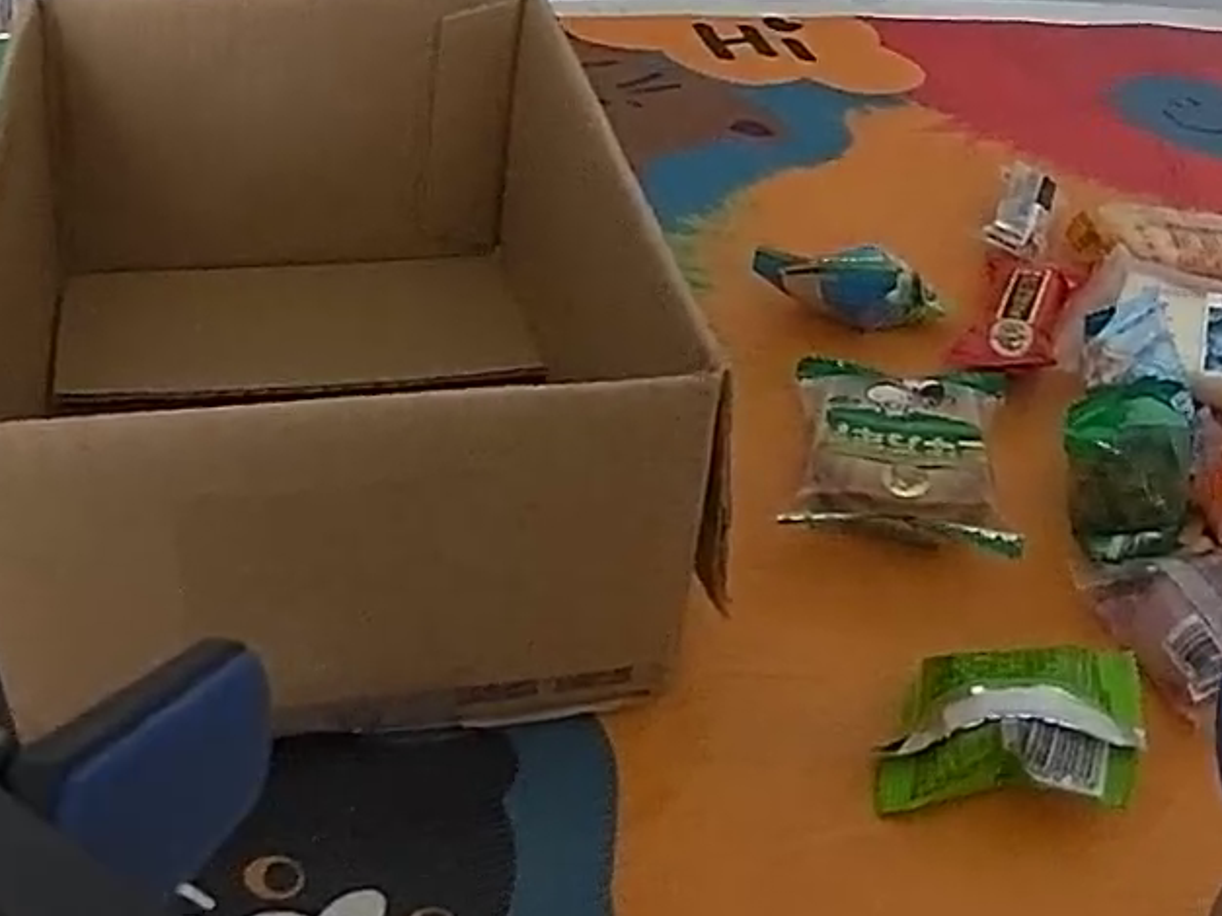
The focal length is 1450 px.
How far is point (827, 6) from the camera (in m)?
0.712
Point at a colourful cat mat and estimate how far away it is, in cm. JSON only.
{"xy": [766, 761], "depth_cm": 31.8}
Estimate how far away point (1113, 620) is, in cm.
36.1
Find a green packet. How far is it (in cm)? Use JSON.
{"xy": [1010, 731], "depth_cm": 30.4}
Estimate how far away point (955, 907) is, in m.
0.290
